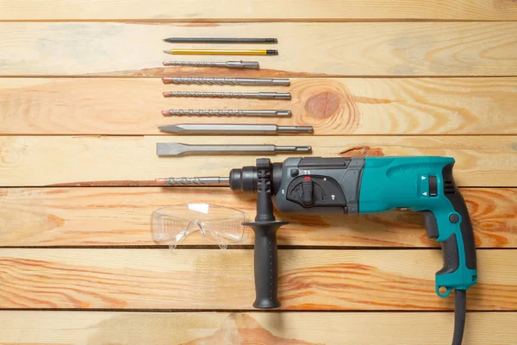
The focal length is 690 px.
From this vantage point, how far off is the clear goggle lens? A rough figure will do. Answer: Roughly 110 centimeters from the viewpoint.
How long is the black side handle at column 264, row 241, as best you can tell? A rough figure will do. Answer: I'd put the black side handle at column 264, row 241 at 23 centimeters.
